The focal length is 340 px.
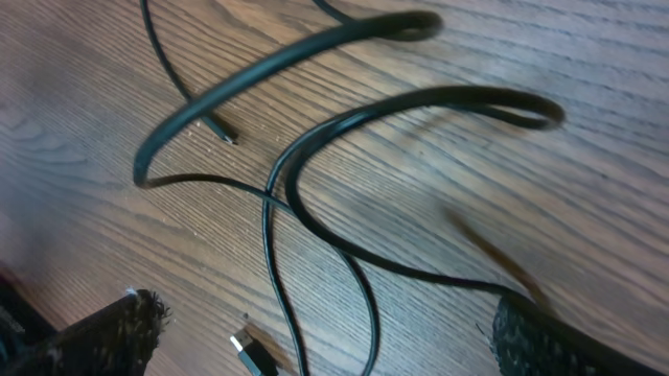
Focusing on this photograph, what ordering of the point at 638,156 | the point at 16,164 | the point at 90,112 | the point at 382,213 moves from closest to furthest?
the point at 638,156 < the point at 382,213 < the point at 90,112 < the point at 16,164

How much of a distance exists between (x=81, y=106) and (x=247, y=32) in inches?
7.06

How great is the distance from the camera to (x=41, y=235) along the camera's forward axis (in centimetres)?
34.2

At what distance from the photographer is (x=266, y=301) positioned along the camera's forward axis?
233 millimetres

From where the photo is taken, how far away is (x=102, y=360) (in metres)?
0.072

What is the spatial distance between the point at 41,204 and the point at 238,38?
0.929ft

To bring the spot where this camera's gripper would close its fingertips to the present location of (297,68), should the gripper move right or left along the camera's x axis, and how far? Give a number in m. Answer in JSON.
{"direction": "left", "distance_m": 0.020}

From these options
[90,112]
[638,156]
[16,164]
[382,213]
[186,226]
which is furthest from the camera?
[16,164]

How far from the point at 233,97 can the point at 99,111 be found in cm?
13.9

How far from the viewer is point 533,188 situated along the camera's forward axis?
6.13 inches

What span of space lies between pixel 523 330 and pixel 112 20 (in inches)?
12.36

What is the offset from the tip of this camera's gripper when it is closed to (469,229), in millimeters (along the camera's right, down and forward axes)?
(70, -13, 75)

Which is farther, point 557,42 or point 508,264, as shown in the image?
point 508,264

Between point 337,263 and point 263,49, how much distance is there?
0.445 feet

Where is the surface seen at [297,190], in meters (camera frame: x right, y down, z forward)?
(-0.021, 0.003, 0.208)

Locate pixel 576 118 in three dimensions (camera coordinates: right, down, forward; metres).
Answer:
(0.106, -0.029, 0.145)

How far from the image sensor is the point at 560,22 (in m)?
0.142

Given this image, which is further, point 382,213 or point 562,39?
point 382,213

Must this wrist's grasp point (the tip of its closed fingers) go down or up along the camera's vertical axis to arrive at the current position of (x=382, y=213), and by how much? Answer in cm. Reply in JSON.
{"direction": "up", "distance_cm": 2.0}

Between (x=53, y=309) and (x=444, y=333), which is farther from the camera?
(x=53, y=309)

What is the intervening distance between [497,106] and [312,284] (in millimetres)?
146

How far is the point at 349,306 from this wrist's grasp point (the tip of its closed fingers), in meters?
0.118

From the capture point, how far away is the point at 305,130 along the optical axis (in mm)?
199

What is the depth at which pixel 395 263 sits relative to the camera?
0.622 ft

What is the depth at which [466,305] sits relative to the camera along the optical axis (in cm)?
17.7

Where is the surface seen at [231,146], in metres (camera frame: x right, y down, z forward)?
(-0.066, -0.026, 0.224)

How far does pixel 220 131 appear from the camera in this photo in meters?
0.214
